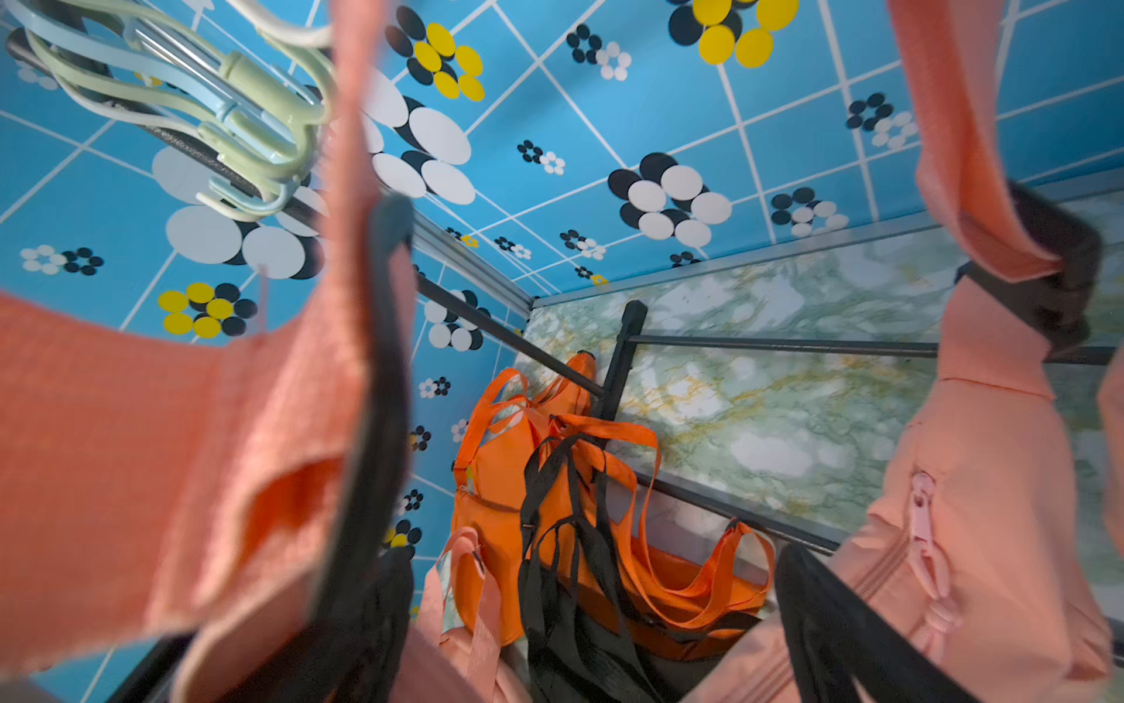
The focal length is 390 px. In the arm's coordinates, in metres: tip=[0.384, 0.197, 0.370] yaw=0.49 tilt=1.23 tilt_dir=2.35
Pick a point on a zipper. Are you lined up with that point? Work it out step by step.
Zipper: pixel (919, 531)
Spot straight below the gripper: (865, 645)
Gap right in the picture ~ 0.066 m
Gap up in the picture ~ 0.045 m
Picture right, in the arm's axes = (cos(yaw), sin(yaw)) = (cos(0.49), sin(0.49)) = (0.882, 0.471)
Picture up, in the arm's axes = (-sin(yaw), cos(yaw)) = (-0.471, 0.882)
Move = gap right * picture right + gap up * picture up = 0.066 * (0.882, 0.471) + 0.045 * (-0.471, 0.882) = (0.037, 0.071) m
New position = tip + move = (0.384, 0.197) + (0.037, 0.071) = (0.421, 0.268) m
Length of the move = sqrt(0.037**2 + 0.071**2) = 0.080 m
Lined up (within 0.02 m)? 0.080 >= 0.02, so no
